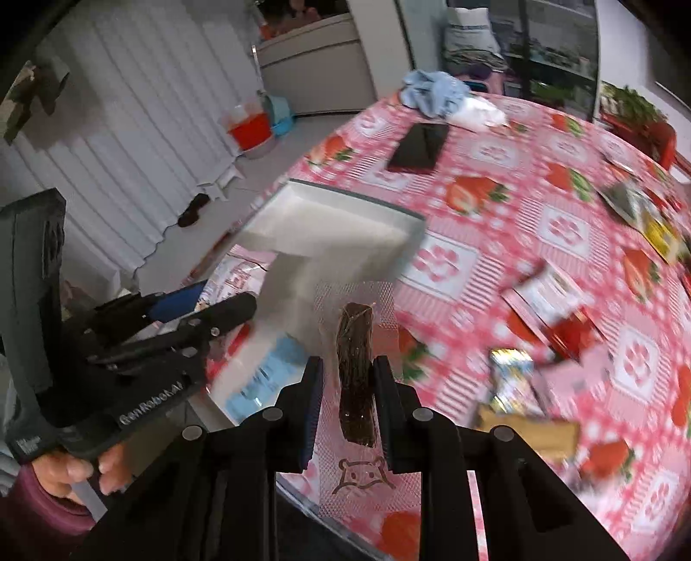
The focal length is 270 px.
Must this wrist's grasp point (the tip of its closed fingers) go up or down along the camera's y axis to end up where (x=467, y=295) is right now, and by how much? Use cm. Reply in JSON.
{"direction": "up", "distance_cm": 3.6}

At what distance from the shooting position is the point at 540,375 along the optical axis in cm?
16.7

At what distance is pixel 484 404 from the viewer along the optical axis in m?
0.180

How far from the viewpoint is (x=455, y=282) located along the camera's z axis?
243mm

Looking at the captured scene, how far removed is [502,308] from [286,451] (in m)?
0.220

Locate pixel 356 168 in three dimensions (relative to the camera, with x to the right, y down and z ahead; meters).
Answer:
(0.013, -0.196, 0.379)

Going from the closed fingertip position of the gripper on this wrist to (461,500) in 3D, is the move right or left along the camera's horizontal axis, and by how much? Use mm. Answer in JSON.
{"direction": "right", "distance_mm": 24}

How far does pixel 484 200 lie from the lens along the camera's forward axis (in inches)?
11.20

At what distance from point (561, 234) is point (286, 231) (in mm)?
345

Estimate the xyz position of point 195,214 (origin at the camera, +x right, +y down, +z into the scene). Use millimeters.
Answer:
(-1055, -559, 1569)

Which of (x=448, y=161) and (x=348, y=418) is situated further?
(x=448, y=161)

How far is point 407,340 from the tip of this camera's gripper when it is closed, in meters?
0.110

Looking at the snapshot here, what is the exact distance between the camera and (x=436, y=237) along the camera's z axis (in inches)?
10.84

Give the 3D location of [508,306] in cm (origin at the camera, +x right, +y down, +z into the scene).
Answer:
(14.7, 1.0, 21.4)

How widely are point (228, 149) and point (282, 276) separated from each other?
2090 mm

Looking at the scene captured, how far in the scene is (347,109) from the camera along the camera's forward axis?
172.4cm

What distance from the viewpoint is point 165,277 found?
1.370 metres

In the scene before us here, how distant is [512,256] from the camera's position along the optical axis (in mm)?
237

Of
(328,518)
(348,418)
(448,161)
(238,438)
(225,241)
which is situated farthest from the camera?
(448,161)

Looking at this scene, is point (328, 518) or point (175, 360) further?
point (328, 518)

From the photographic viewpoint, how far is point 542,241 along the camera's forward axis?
0.235 m

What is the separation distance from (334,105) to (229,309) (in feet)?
7.212

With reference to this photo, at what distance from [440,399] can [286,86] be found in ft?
8.097

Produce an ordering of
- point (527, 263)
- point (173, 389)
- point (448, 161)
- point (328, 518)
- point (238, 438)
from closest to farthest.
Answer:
1. point (238, 438)
2. point (173, 389)
3. point (328, 518)
4. point (527, 263)
5. point (448, 161)

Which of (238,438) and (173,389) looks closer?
(238,438)

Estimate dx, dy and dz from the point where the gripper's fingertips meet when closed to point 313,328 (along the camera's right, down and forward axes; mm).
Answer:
(-35, -4, 125)

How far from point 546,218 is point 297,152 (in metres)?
1.752
